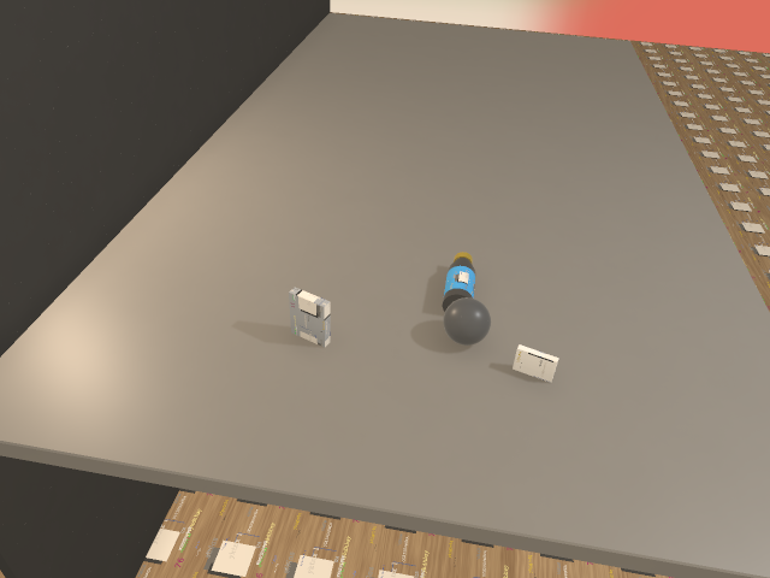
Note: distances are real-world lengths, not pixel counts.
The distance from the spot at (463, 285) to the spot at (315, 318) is 229 mm.
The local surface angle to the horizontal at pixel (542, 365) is 90°.
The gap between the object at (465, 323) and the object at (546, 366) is 48 mm.
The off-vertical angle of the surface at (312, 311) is 0°.
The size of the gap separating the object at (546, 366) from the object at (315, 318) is 254 mm.
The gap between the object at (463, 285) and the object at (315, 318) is 174 mm.
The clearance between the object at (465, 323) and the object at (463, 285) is 11 mm.
